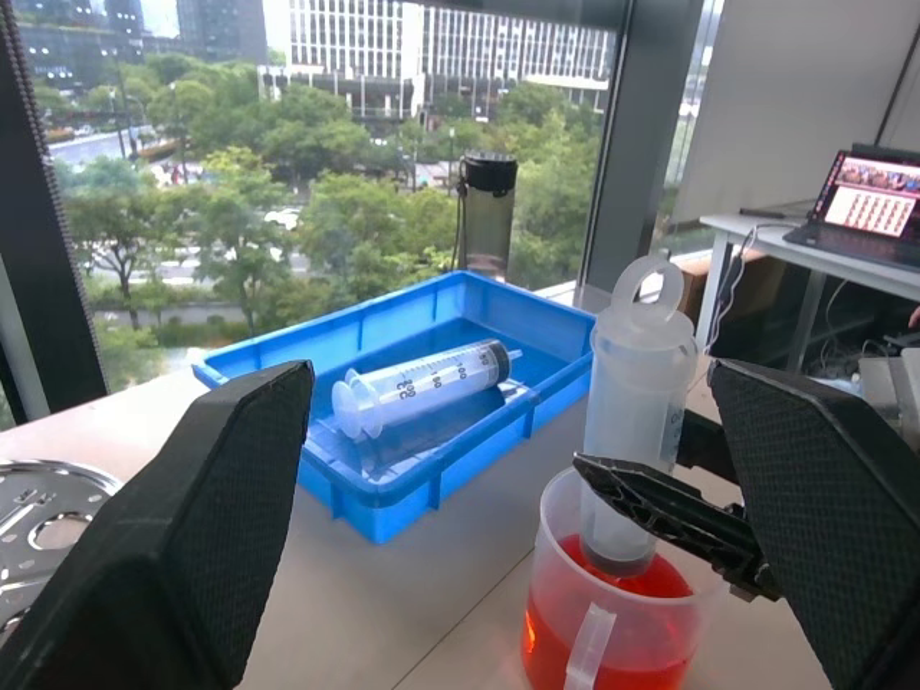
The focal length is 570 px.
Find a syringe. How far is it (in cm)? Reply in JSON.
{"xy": [371, 401], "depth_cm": 42.3}
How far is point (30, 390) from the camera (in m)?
0.558
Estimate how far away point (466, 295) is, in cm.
64.1
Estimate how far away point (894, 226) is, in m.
1.354
